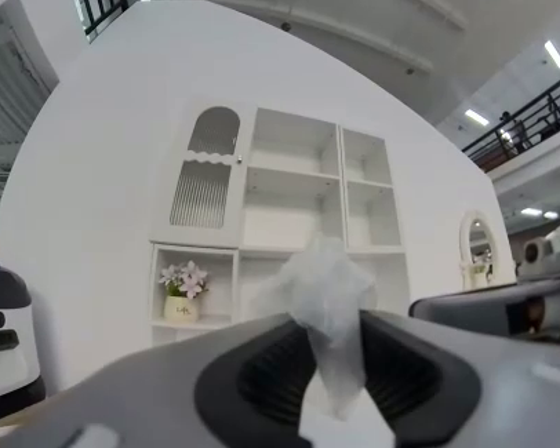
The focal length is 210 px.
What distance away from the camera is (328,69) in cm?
142.6

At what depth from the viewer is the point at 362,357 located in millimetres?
100

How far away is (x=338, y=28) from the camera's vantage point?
3.265 metres

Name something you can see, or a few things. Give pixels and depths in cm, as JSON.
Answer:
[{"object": "pack", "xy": [327, 303], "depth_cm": 10.3}]

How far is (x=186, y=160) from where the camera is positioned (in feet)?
2.490

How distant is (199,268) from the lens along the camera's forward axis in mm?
888

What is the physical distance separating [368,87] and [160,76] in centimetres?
160.9

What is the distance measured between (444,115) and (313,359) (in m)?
6.801

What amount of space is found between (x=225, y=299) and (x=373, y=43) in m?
5.614

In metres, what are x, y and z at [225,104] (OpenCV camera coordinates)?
(-0.261, -0.525, 0.852)

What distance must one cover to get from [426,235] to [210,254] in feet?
4.129

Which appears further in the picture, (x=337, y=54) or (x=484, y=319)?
(x=337, y=54)

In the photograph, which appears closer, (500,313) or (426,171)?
(500,313)

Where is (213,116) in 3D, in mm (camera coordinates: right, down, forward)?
(-300, -449, 827)

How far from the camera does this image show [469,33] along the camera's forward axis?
2.266 meters

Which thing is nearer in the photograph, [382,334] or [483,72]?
[382,334]

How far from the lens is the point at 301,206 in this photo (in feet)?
3.475

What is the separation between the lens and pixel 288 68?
132.9 centimetres
